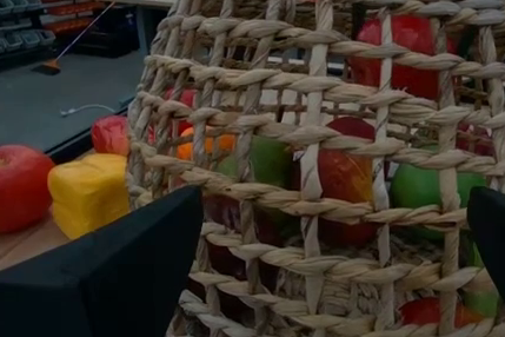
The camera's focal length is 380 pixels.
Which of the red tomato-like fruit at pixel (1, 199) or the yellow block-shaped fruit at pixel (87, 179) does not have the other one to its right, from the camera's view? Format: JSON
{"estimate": "the yellow block-shaped fruit"}
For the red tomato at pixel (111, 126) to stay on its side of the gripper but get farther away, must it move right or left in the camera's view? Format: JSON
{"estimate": "left"}
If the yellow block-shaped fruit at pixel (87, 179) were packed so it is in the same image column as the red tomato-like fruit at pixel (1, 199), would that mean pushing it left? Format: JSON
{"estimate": "yes"}
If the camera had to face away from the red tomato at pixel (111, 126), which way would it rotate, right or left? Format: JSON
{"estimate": "right"}
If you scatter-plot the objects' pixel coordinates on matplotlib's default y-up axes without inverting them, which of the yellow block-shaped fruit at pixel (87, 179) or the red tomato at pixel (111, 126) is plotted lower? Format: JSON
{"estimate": "the red tomato"}
